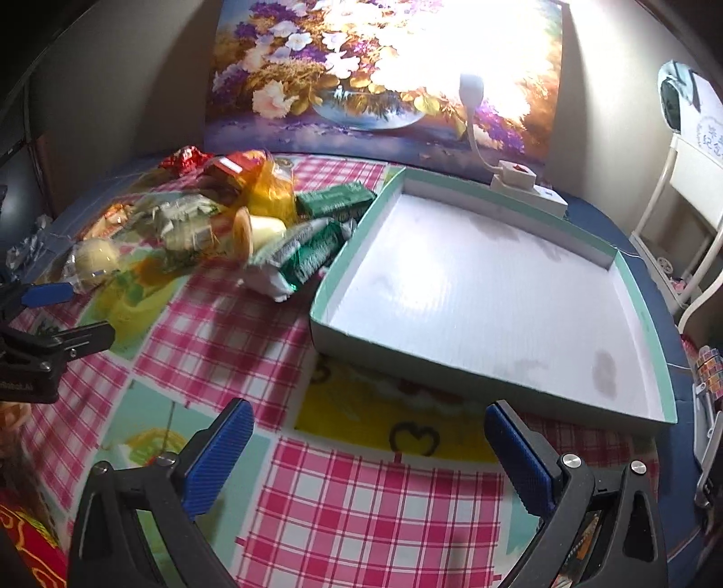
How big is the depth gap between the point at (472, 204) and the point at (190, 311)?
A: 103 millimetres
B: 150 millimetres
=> A: 103 millimetres
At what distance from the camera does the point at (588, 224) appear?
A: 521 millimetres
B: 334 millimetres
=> B: 334 millimetres
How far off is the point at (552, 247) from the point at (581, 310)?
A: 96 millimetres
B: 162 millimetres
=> A: 96 millimetres
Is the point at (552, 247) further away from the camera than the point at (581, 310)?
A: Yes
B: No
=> A: Yes
